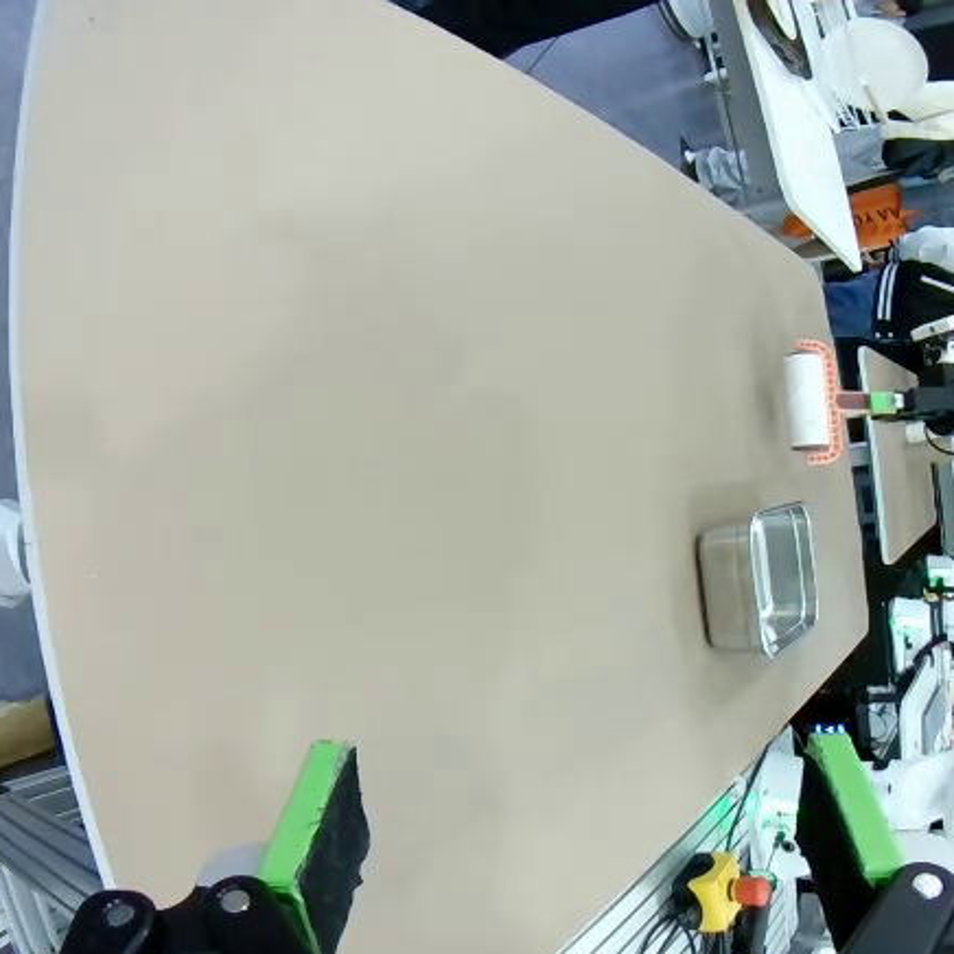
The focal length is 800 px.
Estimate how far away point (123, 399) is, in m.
0.26
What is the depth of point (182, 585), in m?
0.28
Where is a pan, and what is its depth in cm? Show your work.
Pixel: (760, 578)
Edge pixels: (750, 517), (766, 658)
Size in the image = √((766 − 750)² + (658 − 517)²) = 142 px
Actual size ≈ 11.8 cm
Depth = focal length × actual size / size in the image = 800 × 11.8 / 142 = 66.5 cm
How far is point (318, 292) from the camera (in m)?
0.35
